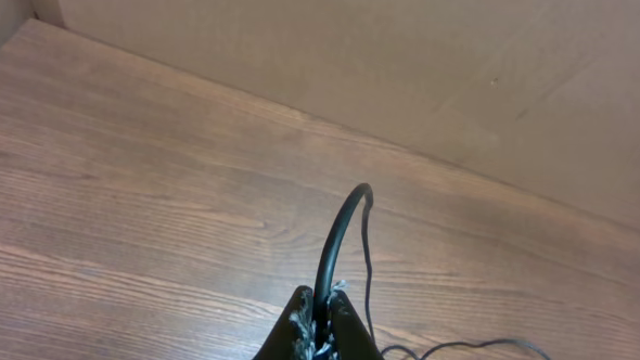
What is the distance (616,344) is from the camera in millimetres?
709

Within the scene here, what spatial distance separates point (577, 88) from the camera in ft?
1.92

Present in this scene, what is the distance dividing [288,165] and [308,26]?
237mm

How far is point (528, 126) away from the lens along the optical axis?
672mm

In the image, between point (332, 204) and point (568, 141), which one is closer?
point (332, 204)

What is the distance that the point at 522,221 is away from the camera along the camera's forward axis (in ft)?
2.59

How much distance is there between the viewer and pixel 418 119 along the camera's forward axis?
2.287 ft

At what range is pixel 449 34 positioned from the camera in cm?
53.6

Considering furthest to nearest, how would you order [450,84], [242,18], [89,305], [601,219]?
1. [601,219]
2. [450,84]
3. [242,18]
4. [89,305]

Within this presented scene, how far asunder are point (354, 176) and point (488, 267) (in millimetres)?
324

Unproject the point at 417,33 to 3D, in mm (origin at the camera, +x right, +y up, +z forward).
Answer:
(151, 228, 544)

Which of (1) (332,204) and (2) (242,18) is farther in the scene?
(1) (332,204)

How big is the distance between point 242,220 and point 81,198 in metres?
0.23

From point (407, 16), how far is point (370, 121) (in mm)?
235

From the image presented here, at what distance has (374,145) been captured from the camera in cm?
74.2

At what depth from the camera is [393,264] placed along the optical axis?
62.2 centimetres

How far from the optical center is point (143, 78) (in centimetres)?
63.0

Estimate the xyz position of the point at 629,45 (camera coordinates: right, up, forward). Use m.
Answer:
(0.461, 0.201, 0.512)

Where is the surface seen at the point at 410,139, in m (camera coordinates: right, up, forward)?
(0.193, 0.087, 0.749)

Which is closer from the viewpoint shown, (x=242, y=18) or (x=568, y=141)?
(x=242, y=18)

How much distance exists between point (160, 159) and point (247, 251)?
204 millimetres

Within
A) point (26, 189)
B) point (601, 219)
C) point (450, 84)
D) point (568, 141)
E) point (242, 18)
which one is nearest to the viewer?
point (26, 189)

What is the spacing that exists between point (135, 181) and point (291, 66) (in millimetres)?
321
